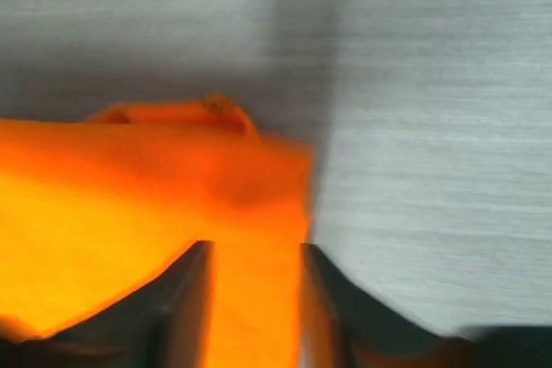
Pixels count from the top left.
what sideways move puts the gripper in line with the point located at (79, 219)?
0.078 meters left
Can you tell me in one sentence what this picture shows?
A close-up, slightly blurry view of a bright orange piece of fabric lying on a streaky grey surface, with the dark fingers of a gripper at the bottom edge.
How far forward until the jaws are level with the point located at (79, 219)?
~0.043 meters
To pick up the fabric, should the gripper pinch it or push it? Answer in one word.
Pinch
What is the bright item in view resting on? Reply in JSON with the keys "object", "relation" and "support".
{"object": "orange cloth", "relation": "on", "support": "grey surface"}
